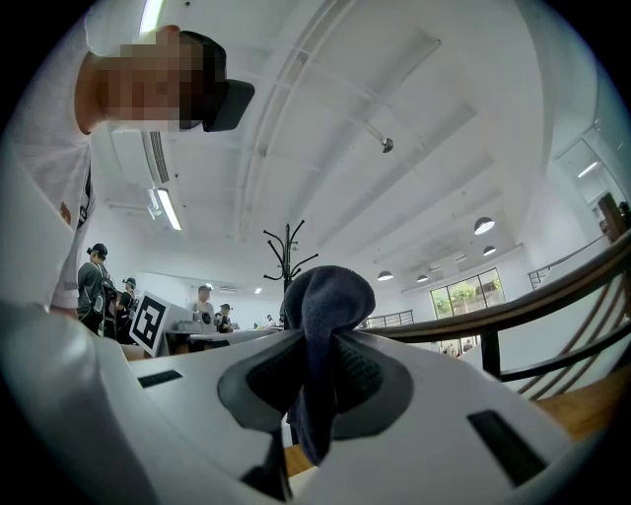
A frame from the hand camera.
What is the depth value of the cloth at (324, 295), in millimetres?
101 millimetres
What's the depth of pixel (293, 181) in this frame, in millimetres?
3381 millimetres
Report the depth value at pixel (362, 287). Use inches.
4 inches
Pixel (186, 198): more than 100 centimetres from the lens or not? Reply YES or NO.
YES
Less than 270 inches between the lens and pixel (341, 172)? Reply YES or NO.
YES
